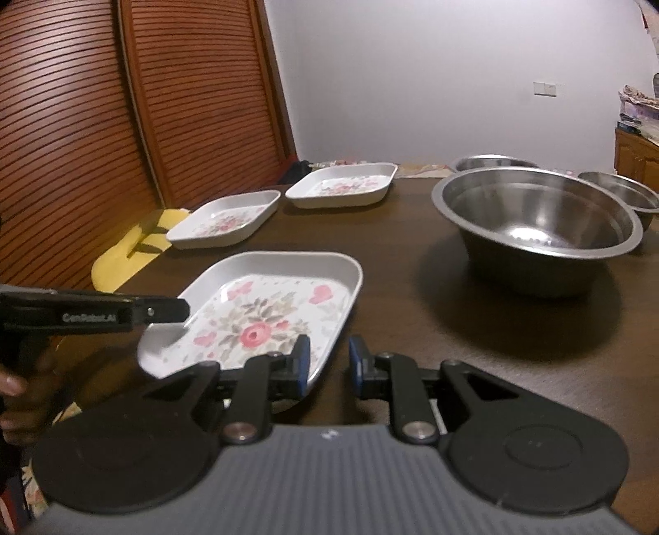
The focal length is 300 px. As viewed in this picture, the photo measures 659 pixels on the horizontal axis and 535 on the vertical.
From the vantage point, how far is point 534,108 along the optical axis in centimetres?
145.1

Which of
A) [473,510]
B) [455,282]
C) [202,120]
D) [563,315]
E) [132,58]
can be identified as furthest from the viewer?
[202,120]

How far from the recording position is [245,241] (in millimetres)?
354

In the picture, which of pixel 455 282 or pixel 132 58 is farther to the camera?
pixel 132 58

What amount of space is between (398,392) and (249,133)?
1.264m

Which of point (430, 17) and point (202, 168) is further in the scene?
point (430, 17)

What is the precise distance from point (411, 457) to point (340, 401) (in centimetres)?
9.7

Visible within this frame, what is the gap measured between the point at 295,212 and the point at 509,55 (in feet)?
6.469

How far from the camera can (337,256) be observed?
0.655 ft

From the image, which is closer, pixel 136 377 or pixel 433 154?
pixel 136 377

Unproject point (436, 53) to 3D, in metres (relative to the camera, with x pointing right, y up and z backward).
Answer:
(0.679, 1.410, -1.521)

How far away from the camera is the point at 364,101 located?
1903 millimetres

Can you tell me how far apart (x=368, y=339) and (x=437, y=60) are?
206.5cm

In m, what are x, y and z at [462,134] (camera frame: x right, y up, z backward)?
(0.880, 0.915, -1.770)

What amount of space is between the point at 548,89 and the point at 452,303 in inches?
82.64

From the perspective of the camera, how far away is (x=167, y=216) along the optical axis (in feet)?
2.360

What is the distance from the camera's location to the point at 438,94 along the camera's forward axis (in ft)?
5.526

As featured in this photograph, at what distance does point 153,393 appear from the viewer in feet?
0.221

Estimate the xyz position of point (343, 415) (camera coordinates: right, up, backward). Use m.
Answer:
(0.006, -0.069, -0.134)

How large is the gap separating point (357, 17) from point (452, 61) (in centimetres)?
71.3

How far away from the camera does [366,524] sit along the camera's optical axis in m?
0.034

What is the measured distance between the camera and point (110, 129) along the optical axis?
61.0 cm

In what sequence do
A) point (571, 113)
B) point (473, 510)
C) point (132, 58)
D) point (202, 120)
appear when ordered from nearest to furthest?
point (473, 510), point (132, 58), point (202, 120), point (571, 113)
